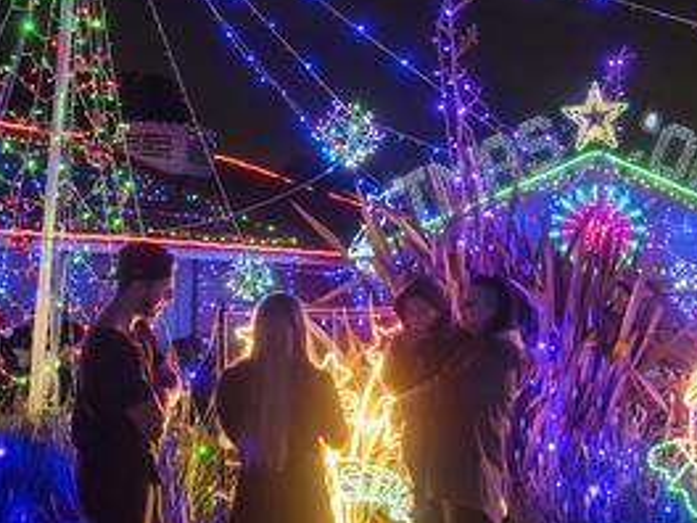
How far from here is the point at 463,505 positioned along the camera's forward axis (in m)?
7.55

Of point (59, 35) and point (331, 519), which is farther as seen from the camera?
point (59, 35)

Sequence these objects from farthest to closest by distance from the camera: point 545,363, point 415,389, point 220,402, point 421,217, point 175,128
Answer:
point 175,128
point 421,217
point 545,363
point 415,389
point 220,402

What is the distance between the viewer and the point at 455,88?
1064 centimetres

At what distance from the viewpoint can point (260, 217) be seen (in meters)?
27.7

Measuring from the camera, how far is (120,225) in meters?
23.1

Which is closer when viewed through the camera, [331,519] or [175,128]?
[331,519]

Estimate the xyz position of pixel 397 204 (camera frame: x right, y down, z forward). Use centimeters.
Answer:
(32, -37, 1163)

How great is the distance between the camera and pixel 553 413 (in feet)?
30.8

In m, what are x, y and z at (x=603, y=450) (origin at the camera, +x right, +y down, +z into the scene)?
(1.36, 1.01, 9.34)

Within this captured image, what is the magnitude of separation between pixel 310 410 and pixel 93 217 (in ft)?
57.4

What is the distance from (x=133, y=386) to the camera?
21.6 ft

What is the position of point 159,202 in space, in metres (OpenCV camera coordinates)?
(-2.83, -0.89, 26.68)

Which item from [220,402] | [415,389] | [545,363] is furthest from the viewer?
[545,363]

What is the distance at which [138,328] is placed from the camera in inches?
275

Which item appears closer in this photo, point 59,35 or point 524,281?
point 524,281

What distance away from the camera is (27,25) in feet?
42.4

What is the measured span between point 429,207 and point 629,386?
22.8ft

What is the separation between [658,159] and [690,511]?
1643 cm

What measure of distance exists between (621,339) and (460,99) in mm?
1925

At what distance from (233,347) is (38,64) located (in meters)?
3.65

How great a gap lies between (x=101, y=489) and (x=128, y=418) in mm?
296

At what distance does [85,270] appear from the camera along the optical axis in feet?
80.9
